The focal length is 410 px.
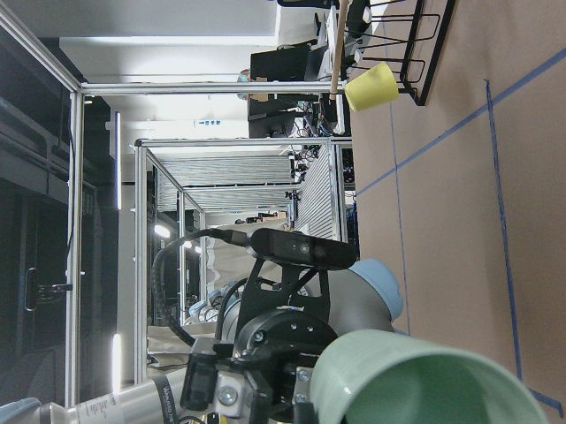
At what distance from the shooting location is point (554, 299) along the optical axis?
482mm

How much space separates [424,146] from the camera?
82.5 centimetres

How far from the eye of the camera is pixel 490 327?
61.8 cm

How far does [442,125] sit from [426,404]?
61.2cm

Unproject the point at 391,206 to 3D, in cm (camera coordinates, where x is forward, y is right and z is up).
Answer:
(104.0, 27.3, 1.1)

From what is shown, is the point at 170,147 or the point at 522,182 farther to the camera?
the point at 170,147

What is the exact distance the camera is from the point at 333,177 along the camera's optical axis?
205.2 centimetres

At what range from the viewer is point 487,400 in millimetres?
217

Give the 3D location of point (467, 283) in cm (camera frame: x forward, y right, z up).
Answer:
(68.1, 30.5, -12.2)

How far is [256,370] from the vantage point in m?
0.23

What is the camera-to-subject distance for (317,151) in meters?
2.29

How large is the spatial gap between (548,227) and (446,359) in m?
0.35

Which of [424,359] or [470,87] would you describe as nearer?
[424,359]

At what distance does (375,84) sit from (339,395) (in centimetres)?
67.3

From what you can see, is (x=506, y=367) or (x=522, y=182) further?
(x=506, y=367)

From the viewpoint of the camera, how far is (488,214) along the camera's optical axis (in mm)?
612

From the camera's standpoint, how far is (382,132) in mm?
1087

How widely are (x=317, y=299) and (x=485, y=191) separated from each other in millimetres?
422

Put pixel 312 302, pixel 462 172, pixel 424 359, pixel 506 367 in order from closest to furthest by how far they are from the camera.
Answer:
1. pixel 424 359
2. pixel 312 302
3. pixel 506 367
4. pixel 462 172

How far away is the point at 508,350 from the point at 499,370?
1.452 feet

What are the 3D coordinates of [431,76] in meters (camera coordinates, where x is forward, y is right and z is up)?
(0.776, 0.279, 0.255)

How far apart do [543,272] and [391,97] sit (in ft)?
1.35

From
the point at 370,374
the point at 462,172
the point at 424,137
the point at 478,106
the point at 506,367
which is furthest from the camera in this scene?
the point at 424,137
